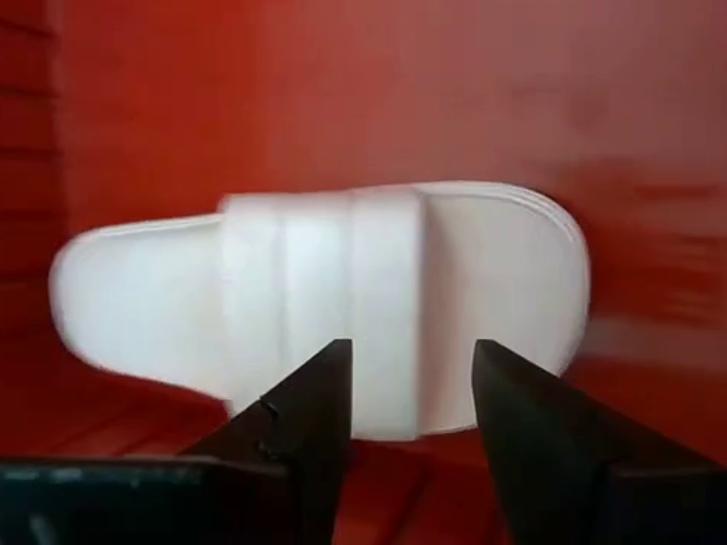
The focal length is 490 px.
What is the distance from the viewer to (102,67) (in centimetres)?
27.4

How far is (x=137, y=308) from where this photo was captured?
245 mm

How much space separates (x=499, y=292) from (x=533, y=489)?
11.0cm

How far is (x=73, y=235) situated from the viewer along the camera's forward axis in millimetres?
287

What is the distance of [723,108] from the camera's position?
165 millimetres

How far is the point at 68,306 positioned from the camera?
270mm

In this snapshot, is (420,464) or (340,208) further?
(420,464)

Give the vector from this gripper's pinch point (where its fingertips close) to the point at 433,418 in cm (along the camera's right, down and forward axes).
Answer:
(1.5, 3.6, 7.8)

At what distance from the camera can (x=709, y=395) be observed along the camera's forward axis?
0.176m

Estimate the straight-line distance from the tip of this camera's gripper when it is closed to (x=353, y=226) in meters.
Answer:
0.068

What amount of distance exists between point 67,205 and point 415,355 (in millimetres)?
230

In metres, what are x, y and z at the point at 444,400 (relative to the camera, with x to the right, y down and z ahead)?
(0.031, 0.049, 0.186)

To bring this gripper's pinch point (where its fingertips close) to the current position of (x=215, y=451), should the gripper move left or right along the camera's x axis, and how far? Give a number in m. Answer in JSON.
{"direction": "left", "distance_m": 0.030}

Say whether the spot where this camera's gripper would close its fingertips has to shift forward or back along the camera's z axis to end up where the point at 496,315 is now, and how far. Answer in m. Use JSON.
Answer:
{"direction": "forward", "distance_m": 0.071}

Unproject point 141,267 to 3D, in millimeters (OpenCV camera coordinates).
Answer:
(-108, -2, 240)

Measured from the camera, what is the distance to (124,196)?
0.281 m

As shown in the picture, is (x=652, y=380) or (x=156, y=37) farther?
(x=156, y=37)

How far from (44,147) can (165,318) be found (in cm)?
12.7

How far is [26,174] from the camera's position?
265 millimetres

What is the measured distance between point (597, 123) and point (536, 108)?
0.023 m

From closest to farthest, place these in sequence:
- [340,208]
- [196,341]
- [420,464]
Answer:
[340,208]
[420,464]
[196,341]

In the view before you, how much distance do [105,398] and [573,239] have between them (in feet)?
0.774

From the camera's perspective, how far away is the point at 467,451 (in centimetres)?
19.9

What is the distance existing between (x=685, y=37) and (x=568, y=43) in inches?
1.49

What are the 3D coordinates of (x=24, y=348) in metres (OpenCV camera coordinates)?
(-0.183, 0.042, 0.265)

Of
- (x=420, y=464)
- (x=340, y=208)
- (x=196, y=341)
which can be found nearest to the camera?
(x=340, y=208)

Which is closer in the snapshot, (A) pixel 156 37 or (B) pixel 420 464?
(B) pixel 420 464
